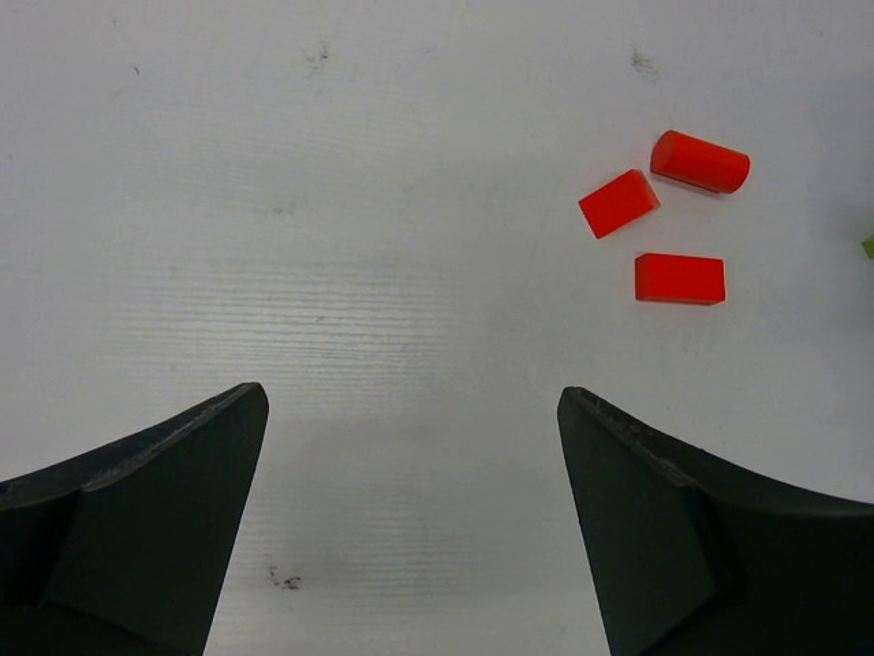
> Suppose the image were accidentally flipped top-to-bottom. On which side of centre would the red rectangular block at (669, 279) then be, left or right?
Right.
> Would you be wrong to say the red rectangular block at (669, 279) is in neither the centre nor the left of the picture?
No.
